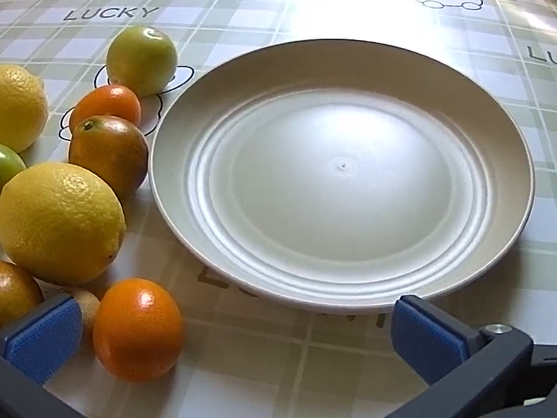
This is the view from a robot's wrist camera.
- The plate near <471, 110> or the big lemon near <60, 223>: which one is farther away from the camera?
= plate
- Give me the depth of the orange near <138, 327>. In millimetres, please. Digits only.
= 172
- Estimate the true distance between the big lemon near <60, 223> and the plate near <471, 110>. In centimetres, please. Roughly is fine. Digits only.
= 23
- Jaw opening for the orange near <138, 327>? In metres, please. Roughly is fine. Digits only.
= 0.04
